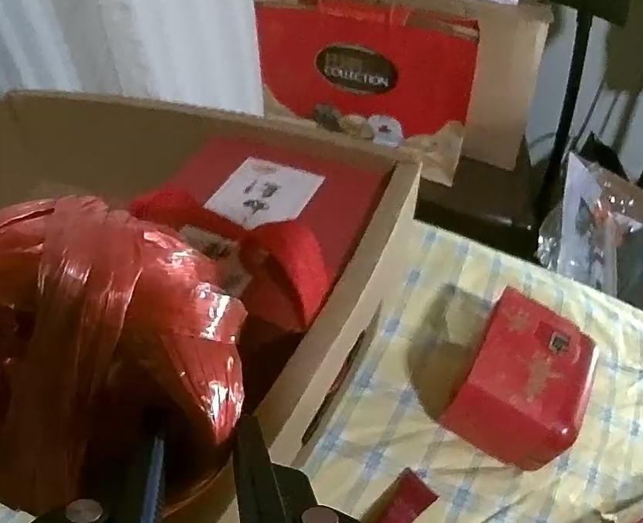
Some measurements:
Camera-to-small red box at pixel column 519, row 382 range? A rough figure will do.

233 millimeters.

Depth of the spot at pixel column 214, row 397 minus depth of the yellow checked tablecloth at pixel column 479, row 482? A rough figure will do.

About -152 millimeters.

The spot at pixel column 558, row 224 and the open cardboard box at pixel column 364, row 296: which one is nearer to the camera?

Pretty sure it's the open cardboard box at pixel column 364, row 296.

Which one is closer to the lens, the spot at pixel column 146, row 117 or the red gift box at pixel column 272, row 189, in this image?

It's the red gift box at pixel column 272, row 189.

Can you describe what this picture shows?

An open cardboard box holding a bundle of shiny red ribbon and other red items sits beside a small red box on a yellow and blue checked tablecloth, with a red and tan box behind and dark gripper parts at the bottom edge.

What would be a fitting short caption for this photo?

Red boxes and ribbon on a checked tablecloth

